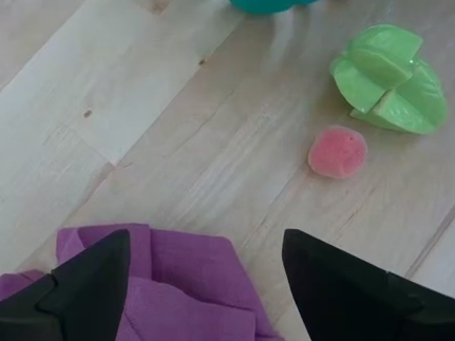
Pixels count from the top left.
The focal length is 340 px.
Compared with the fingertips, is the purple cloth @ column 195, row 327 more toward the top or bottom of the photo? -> Bottom
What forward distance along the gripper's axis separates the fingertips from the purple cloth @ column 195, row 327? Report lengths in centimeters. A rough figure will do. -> 4
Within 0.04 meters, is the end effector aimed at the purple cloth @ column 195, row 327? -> No
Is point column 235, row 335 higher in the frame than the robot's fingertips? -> No
